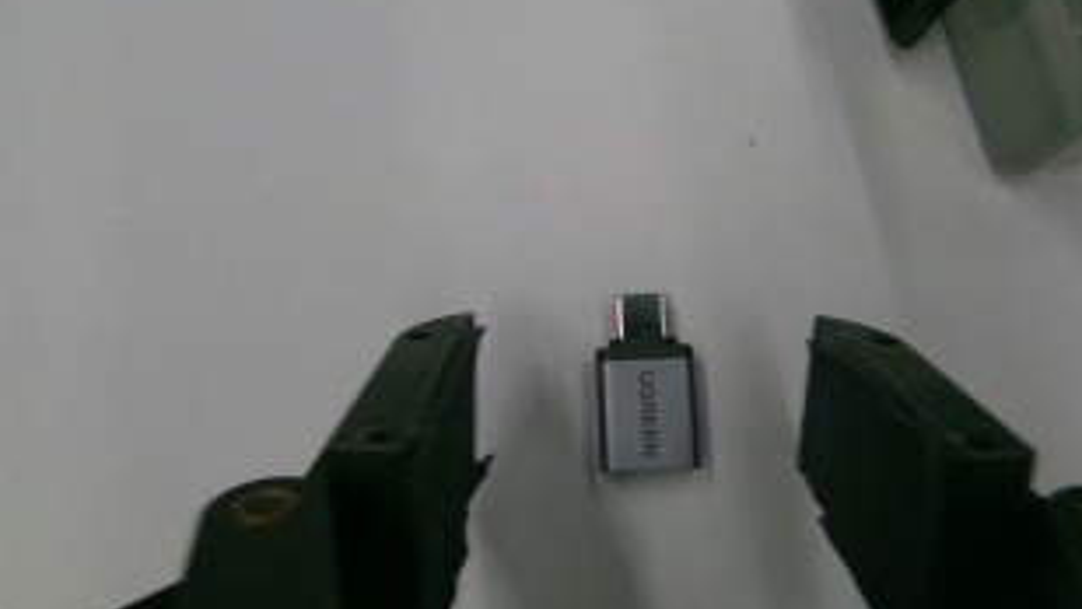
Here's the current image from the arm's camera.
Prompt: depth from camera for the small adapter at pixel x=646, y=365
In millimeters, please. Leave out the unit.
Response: 111

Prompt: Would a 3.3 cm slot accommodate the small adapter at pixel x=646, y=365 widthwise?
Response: yes

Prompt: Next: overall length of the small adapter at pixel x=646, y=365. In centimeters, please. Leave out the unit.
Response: 2.6

